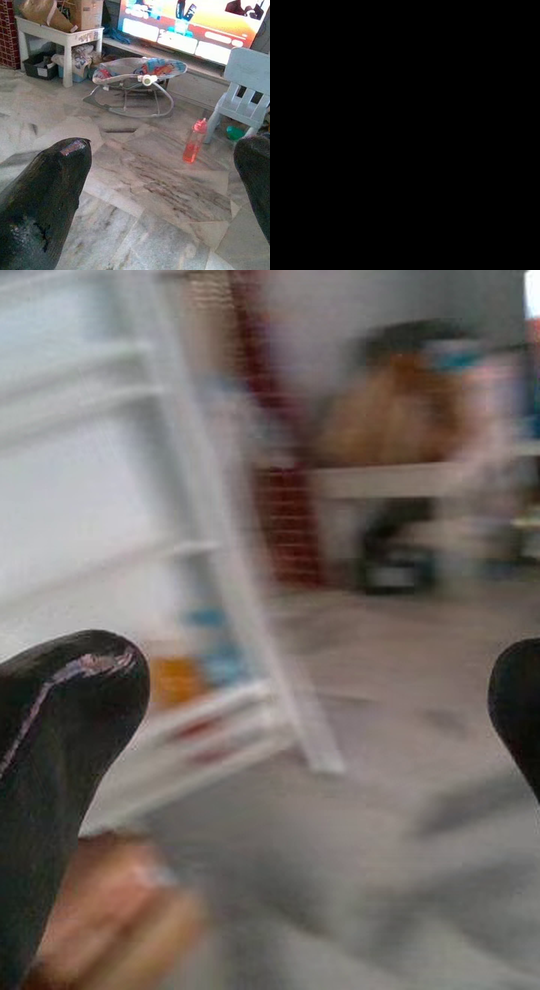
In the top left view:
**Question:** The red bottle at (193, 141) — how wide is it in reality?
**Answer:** 0.08 m.

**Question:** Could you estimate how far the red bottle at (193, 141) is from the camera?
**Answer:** 1.25 m.

